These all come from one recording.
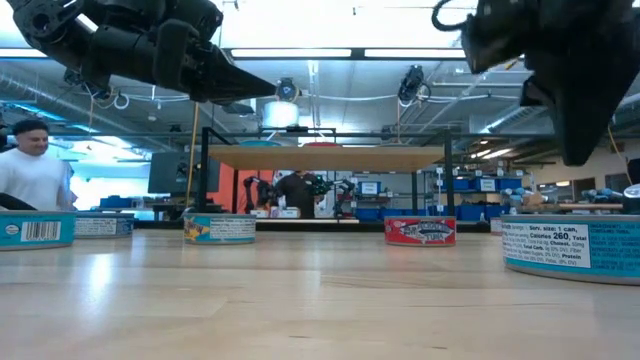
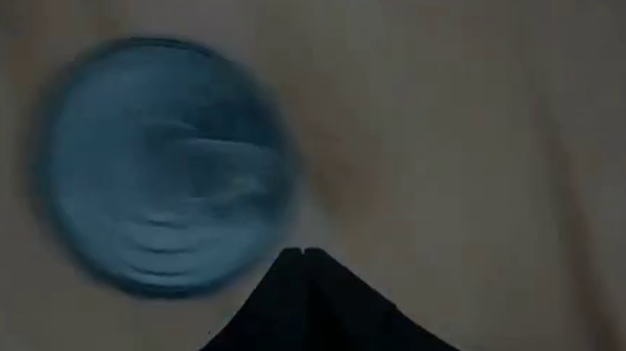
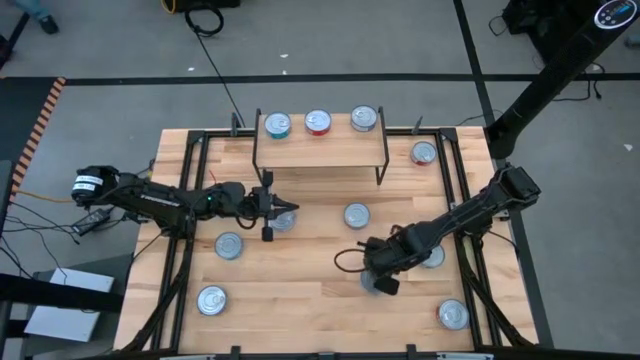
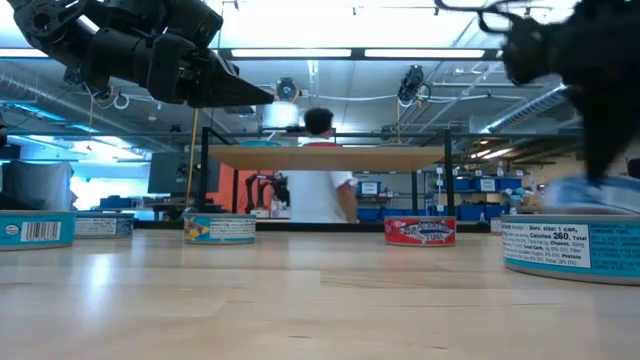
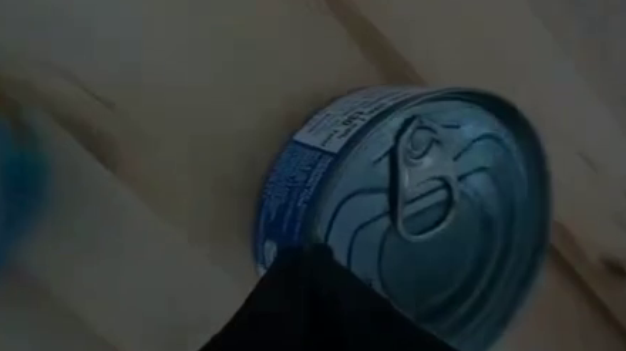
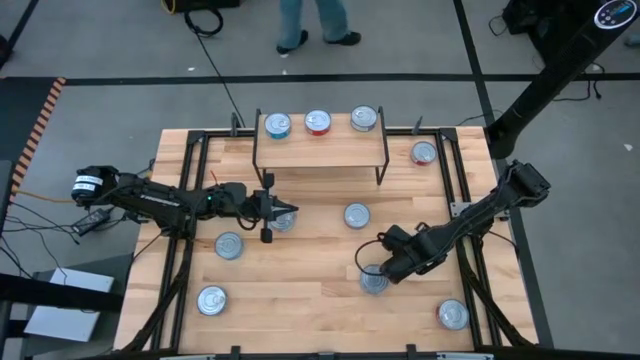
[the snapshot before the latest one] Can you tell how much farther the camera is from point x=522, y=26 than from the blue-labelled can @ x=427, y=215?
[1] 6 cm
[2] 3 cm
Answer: [2]
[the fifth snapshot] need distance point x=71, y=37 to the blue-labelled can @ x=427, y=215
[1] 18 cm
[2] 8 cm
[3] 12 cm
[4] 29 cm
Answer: [3]
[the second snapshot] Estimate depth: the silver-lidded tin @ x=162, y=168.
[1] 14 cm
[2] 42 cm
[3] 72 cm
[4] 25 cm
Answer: [1]
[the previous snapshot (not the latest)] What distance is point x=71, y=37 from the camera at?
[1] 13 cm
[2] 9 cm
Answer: [1]
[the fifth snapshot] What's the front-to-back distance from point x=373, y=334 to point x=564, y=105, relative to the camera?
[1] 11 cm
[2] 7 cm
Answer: [1]
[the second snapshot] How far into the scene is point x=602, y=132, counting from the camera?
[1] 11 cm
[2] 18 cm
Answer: [2]
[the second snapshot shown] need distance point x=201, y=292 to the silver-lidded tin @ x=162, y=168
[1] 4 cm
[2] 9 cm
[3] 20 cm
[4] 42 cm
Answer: [1]
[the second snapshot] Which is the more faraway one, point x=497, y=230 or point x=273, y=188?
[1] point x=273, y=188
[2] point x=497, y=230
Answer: [2]
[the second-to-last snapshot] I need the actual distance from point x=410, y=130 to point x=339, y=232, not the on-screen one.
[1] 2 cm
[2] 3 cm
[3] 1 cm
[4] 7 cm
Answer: [2]
